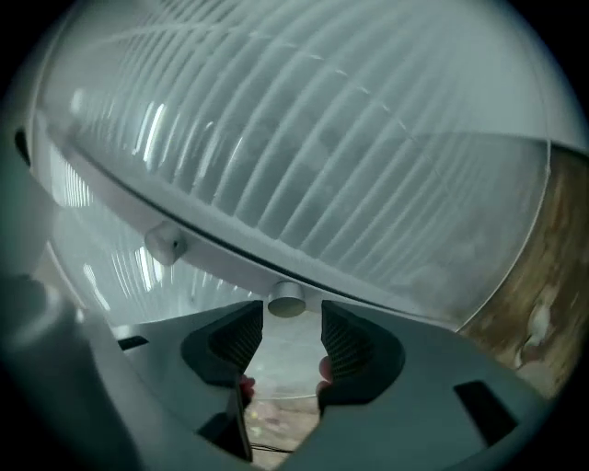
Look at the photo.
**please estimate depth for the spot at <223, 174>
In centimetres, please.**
8.0 cm from the camera.

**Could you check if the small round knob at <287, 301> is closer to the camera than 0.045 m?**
no

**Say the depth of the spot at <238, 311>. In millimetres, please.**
The spot at <238, 311> sits about 74 mm away.

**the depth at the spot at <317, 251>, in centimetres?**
10.6 cm, roughly.

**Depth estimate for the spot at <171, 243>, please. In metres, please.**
0.084 m or so.

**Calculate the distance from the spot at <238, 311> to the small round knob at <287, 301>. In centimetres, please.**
Roughly 3.6 cm.

